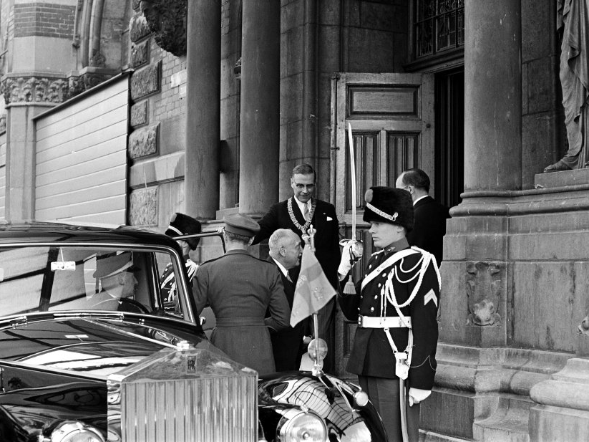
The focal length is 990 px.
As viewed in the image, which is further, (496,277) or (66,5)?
(66,5)

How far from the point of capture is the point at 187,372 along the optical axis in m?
4.19

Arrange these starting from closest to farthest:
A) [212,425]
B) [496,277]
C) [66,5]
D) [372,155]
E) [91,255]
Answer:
1. [212,425]
2. [91,255]
3. [496,277]
4. [372,155]
5. [66,5]

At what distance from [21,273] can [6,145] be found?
17.9 meters

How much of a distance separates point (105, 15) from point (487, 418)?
14549mm

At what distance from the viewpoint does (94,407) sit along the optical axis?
422 cm

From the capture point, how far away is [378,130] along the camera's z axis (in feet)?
33.5

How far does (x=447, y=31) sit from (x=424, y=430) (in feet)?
15.4

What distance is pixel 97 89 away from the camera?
17.8m

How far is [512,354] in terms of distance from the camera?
712 cm

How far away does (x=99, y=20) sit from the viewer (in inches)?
767

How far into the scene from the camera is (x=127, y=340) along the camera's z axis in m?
4.88

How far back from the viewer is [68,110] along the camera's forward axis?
1968 cm

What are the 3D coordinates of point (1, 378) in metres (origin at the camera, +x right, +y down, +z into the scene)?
(-1.37, 0.73, 4.60)

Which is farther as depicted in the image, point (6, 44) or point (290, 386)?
point (6, 44)

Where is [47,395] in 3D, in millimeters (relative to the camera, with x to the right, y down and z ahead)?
(-1097, 776, 4384)

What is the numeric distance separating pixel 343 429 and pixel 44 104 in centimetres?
1787

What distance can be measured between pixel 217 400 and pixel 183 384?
0.18 meters

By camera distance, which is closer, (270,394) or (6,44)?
(270,394)

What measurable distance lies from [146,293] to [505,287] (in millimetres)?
2870

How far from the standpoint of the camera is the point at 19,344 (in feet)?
15.9

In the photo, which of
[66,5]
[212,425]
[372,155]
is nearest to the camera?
[212,425]

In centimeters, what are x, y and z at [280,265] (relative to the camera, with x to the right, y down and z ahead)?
(-10, 31, 682)
